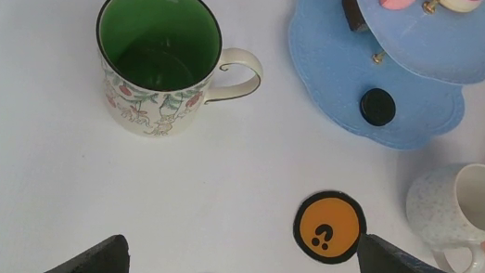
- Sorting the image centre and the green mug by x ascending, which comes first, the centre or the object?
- the object
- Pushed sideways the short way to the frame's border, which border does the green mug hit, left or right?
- left
